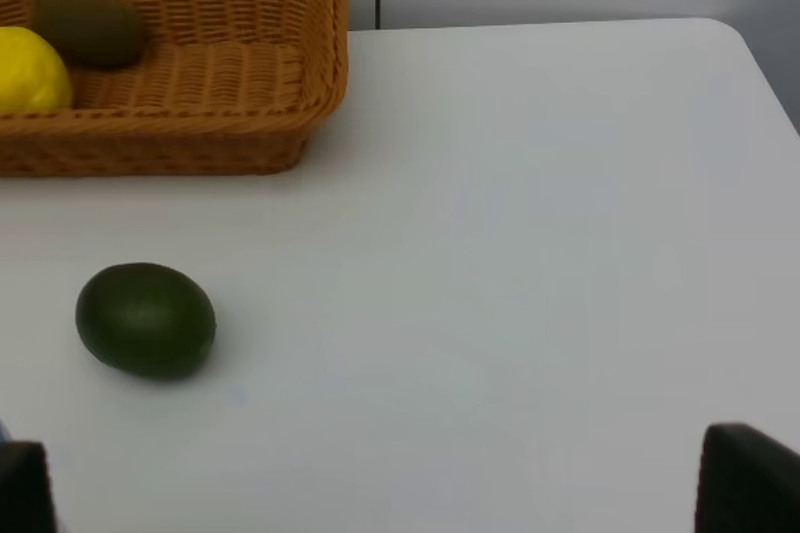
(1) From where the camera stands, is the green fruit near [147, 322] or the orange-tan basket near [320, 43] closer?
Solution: The green fruit
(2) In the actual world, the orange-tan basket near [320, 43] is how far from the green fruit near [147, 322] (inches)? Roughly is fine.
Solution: 10 inches
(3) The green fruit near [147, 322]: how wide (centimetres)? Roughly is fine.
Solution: 7 centimetres
